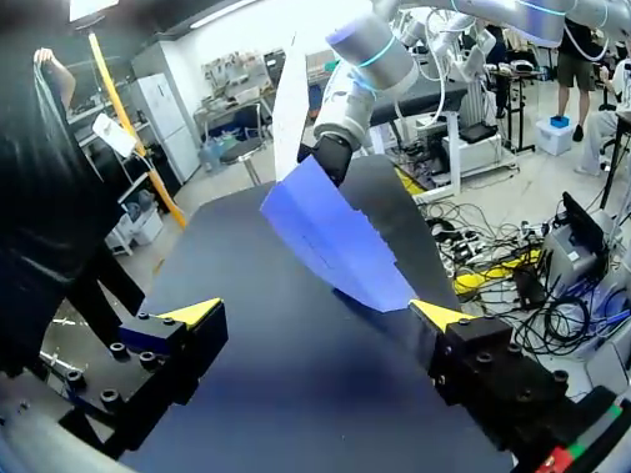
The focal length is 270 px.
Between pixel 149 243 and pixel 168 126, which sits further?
pixel 168 126

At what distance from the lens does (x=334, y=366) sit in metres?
0.329

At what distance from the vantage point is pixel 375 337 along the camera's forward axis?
0.345m

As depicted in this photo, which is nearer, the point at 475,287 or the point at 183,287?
the point at 183,287

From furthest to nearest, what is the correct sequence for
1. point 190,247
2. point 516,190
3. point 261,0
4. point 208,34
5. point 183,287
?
point 208,34, point 261,0, point 516,190, point 190,247, point 183,287

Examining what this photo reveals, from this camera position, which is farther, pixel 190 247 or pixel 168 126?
pixel 168 126

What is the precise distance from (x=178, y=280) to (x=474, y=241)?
1391mm

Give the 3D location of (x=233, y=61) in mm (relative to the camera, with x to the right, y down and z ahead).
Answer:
(-1530, -3149, 3872)

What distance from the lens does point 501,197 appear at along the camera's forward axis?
145.0cm

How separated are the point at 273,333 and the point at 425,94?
1370mm

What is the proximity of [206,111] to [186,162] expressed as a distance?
1.036m

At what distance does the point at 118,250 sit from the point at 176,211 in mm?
2337

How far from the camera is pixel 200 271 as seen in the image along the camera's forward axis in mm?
590

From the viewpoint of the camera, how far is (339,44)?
34.4 centimetres

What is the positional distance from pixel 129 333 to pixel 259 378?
330 mm

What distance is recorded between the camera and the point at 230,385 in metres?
0.344

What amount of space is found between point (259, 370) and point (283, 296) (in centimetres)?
14.3

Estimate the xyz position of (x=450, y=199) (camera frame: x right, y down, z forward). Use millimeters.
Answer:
(929, -241, 1638)

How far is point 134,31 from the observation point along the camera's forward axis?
108.86 inches

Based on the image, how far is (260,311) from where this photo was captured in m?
0.444

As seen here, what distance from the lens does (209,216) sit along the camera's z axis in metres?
0.807

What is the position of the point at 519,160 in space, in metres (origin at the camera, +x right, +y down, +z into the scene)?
(1.713, -0.587, 1.659)

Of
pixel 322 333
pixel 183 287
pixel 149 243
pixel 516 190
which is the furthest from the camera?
pixel 149 243
